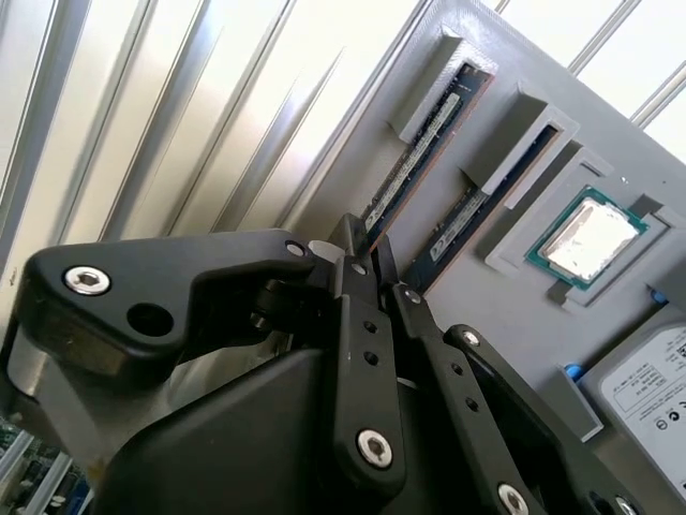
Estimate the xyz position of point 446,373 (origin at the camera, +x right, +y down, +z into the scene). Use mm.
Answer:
(22, 24, 88)

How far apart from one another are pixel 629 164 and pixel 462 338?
12.0 centimetres

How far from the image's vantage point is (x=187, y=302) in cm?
7.3

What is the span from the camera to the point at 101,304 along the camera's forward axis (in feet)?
0.21

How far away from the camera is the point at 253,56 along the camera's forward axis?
152 millimetres

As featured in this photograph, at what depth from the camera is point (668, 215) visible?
0.562 feet

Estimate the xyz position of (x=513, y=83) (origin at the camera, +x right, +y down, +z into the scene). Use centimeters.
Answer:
(6.3, -6.4, 15.5)

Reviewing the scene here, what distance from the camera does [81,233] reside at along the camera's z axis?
18.4cm

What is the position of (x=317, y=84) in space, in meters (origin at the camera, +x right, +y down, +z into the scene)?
(-0.009, -0.064, 0.157)

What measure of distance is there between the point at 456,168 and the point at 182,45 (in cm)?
11.2

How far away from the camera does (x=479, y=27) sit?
0.479 feet

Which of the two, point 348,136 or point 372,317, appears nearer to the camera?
point 372,317

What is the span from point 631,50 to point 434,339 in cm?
14.1

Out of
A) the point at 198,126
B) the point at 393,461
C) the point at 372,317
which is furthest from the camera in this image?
the point at 198,126

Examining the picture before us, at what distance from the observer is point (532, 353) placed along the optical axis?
22.0 centimetres

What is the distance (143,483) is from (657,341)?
22.6cm

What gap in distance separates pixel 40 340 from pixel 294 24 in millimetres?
129

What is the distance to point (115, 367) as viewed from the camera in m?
0.06

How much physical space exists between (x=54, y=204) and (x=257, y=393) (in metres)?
0.16

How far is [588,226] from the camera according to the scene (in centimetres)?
17.1

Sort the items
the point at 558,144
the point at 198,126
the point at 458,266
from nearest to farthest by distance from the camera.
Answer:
the point at 558,144 → the point at 198,126 → the point at 458,266

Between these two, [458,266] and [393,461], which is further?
[458,266]

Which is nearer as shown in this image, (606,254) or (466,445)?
(466,445)
